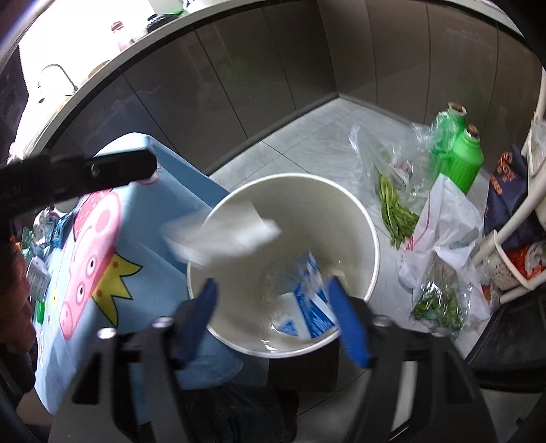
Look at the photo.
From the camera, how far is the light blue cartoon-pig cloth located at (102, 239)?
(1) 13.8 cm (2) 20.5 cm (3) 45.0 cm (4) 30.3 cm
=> (1)
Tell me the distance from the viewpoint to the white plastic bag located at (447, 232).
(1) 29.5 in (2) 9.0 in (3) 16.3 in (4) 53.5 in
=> (3)
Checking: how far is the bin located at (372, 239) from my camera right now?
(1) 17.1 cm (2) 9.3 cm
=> (1)
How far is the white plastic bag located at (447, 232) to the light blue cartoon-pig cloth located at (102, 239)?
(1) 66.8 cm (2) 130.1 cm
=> (1)
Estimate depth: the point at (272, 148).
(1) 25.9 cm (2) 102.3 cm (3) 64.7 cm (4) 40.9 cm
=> (2)
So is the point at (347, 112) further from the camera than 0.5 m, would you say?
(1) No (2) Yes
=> (2)
